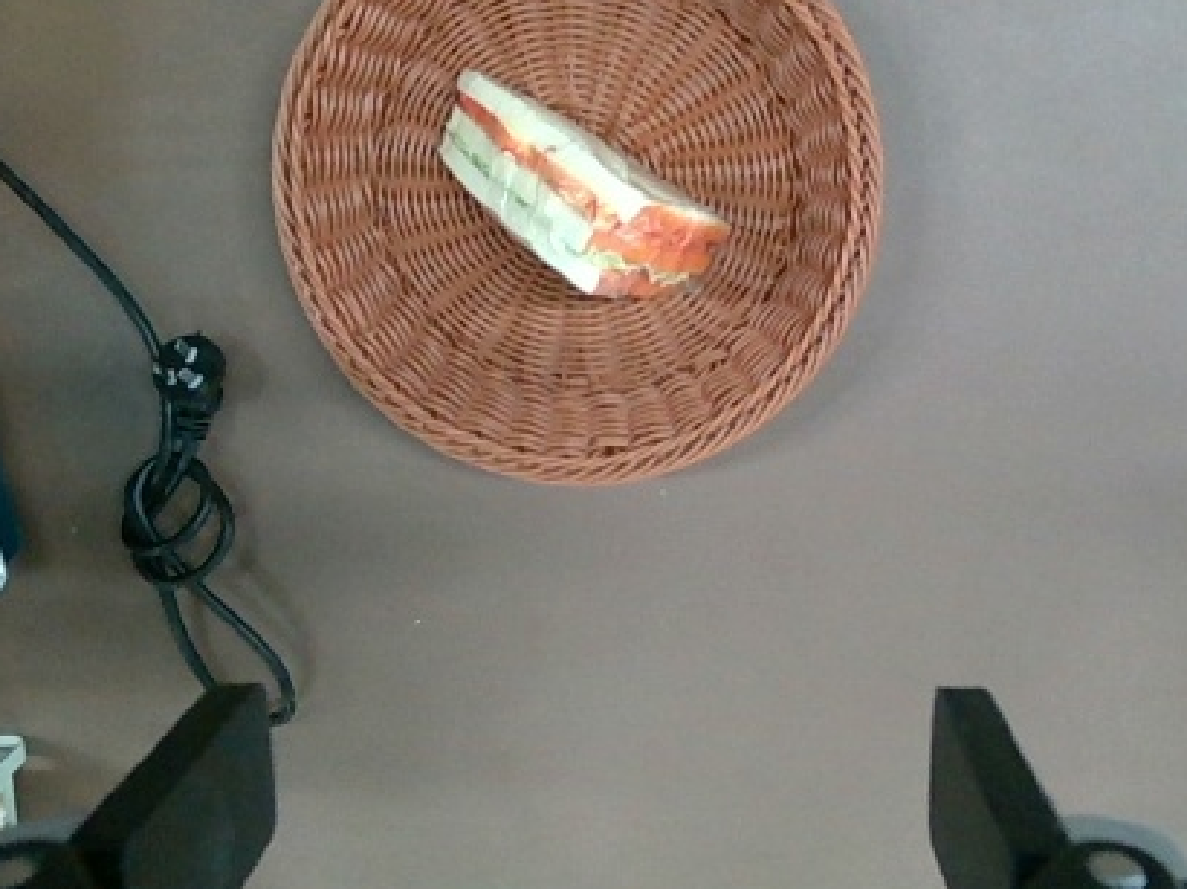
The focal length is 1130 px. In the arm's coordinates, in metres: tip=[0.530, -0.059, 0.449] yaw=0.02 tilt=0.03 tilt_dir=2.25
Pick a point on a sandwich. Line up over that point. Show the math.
Sandwich: at (574, 186)
Spot straight below the gripper: (684, 331)
Offset right in the image ≈ -0.043 m
Offset up in the image ≈ 0.076 m
Image right, in the arm's axes = (cos(yaw), sin(yaw)) = (cos(0.02), sin(0.02)) = (1.000, 0.020)
Image up, in the arm's axes = (-sin(yaw), cos(yaw)) = (-0.020, 1.000)
Move = offset right * image right + offset up * image up = -0.043 * (1.000, 0.020) + 0.076 * (-0.020, 1.000) = (-0.045, 0.075) m
Goal = tip + move = (0.530, -0.059) + (-0.045, 0.075) = (0.485, 0.016) m
Length of the move = sqrt((-0.045)^2 + 0.075^2) = 0.087 m
Already lined up (within 0.02 m)? 0.087 >= 0.02, so no
